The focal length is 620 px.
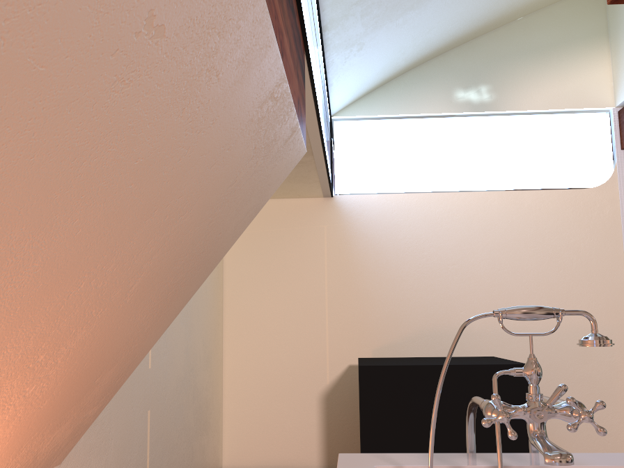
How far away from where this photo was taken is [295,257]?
4.44 meters

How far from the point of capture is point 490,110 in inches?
179

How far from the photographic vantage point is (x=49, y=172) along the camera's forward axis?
88 cm

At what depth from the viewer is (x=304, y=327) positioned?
4355 millimetres

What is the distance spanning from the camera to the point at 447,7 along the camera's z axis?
13.0 ft

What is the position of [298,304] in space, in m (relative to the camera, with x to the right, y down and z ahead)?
(-0.10, 0.50, 4.38)

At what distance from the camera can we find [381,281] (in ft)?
14.3

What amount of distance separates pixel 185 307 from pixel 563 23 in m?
3.48

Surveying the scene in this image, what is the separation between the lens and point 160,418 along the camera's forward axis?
295 centimetres

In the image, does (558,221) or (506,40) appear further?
(506,40)

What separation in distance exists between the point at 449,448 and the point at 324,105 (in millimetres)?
2408

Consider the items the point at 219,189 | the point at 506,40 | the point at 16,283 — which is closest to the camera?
the point at 16,283

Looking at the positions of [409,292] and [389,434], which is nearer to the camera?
[389,434]

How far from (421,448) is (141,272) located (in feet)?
7.19

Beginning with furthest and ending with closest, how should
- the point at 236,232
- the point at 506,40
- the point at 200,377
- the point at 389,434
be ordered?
1. the point at 506,40
2. the point at 200,377
3. the point at 389,434
4. the point at 236,232

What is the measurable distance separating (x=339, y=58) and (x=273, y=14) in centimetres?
261

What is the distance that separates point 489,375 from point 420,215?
1551 mm

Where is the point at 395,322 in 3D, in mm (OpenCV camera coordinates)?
(586, 621, 4318)

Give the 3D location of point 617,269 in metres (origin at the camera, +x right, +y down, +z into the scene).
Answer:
(2.13, 0.25, 4.27)

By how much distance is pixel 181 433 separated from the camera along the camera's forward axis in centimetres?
329

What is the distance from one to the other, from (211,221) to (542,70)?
147 inches

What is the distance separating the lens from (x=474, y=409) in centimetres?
152

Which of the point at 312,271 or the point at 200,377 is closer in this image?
the point at 200,377
